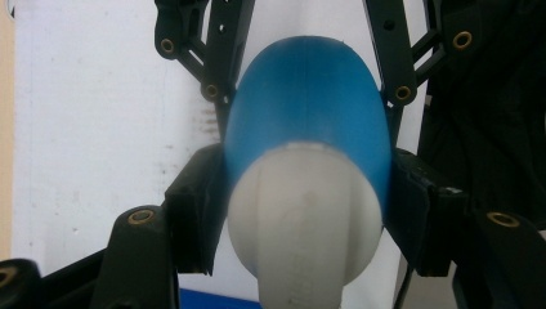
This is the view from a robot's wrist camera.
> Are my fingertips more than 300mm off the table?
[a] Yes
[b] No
b
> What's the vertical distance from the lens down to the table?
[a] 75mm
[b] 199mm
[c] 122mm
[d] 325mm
d
